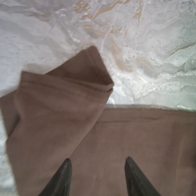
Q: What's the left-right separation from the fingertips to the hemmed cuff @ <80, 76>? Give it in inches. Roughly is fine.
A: 1 in left to line up with the hemmed cuff @ <80, 76>.
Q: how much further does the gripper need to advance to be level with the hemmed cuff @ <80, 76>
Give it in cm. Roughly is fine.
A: 10 cm along the approach axis.
